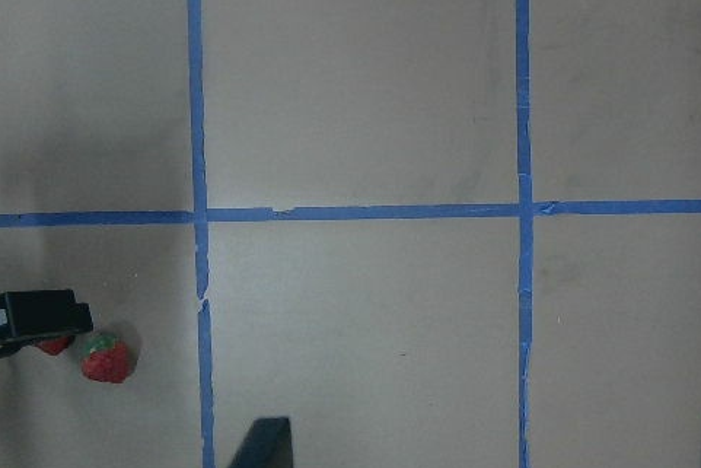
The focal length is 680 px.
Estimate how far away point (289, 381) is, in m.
0.511
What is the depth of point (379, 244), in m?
0.503
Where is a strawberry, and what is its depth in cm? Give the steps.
Pixel: (105, 363)
Opposite edges: (106, 333), (106, 381)
Size in pixels = 381 - 333 = 48 px
Actual size ~ 3.5 cm
Distance = focal length * actual size / size in pixels = 680 * 3.5 / 48 = 49.6 cm
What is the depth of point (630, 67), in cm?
49.2
